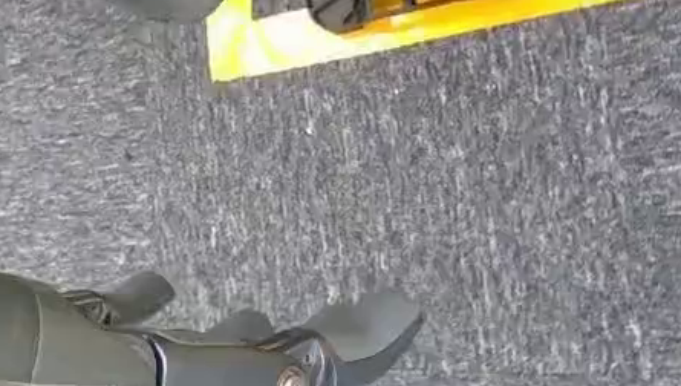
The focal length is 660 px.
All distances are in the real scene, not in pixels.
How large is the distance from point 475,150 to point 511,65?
0.249 ft

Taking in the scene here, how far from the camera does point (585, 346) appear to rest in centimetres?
54.9

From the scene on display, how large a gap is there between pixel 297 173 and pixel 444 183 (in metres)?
0.141

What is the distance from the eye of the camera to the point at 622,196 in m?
0.535

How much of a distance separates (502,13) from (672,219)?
0.665 ft

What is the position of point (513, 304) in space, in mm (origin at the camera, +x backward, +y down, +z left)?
(-567, 88, -136)

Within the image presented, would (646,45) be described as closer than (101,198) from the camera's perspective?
Yes

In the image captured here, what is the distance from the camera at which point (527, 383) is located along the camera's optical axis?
565 mm

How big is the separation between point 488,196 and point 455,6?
6.45 inches

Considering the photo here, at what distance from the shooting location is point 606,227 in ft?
1.772

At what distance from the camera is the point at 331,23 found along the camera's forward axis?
2.008ft

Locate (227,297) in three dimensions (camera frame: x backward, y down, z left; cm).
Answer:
(-67.6, 10.7, 11.7)

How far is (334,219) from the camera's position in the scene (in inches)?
24.70

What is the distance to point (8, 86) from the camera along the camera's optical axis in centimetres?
80.2

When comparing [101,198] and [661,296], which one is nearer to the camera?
[661,296]

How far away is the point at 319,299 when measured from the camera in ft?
2.088

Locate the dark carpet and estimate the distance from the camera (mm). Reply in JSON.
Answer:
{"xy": [542, 225], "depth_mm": 558}
